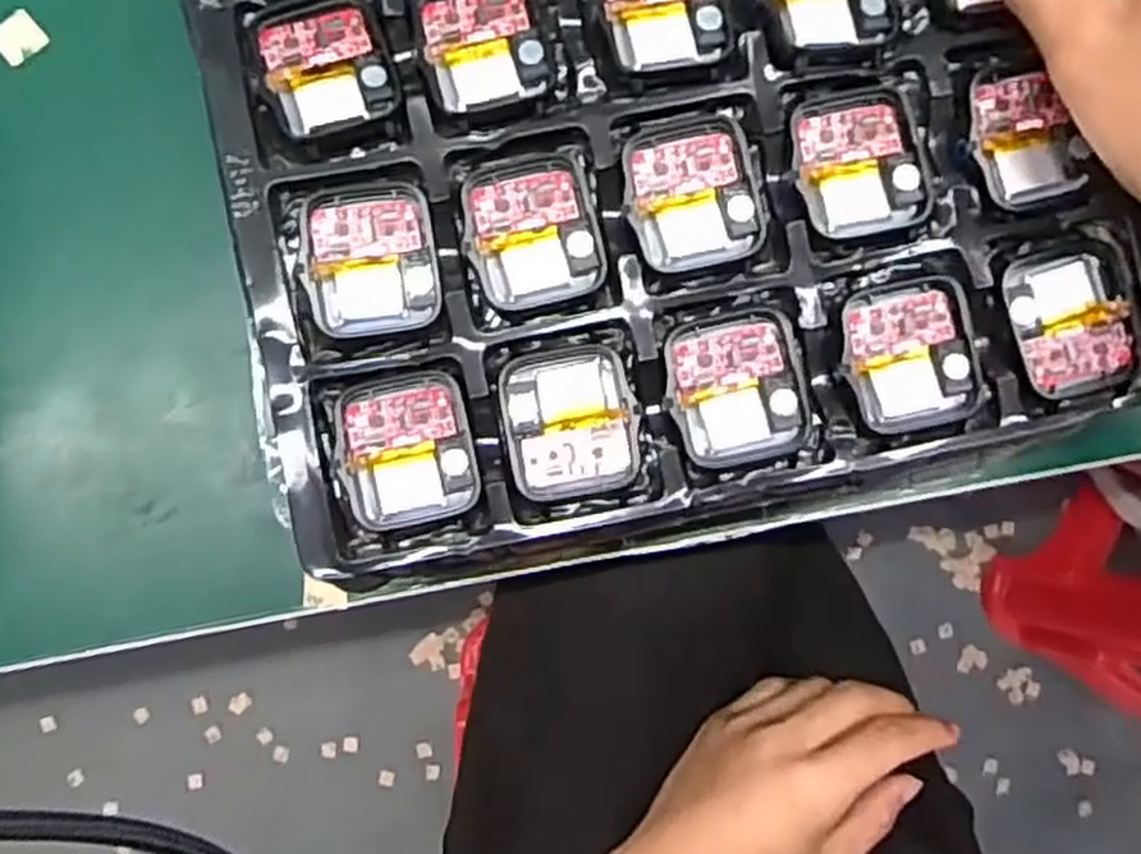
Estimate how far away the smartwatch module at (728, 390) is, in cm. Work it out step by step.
Endpoints: (736, 316), (736, 467)
Actual span: about 4.3 cm
Span in the image = 467 - 316 = 151 px
Focal length: about 920 px
Distance = focal length * actual span / span in the image = 920 * 4.3 / 151 = 26.2 cm
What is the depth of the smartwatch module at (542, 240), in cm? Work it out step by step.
Endpoints: (511, 160), (547, 305)
Actual span: about 4.3 cm
Span in the image = sqrt((547 - 511)^2 + (305 - 160)^2) = 149 px
Distance = focal length * actual span / span in the image = 920 * 4.3 / 149 = 26.6 cm
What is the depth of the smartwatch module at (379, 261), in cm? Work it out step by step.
Endpoints: (370, 188), (370, 336)
Actual span: about 4.2 cm
Span in the image = 336 - 188 = 148 px
Distance = focal length * actual span / span in the image = 920 * 4.2 / 148 = 26.1 cm
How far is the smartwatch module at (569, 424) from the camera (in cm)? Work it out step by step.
Endpoints: (570, 348), (570, 497)
Actual span: about 4.3 cm
Span in the image = 497 - 348 = 149 px
Distance = focal length * actual span / span in the image = 920 * 4.3 / 149 = 26.6 cm
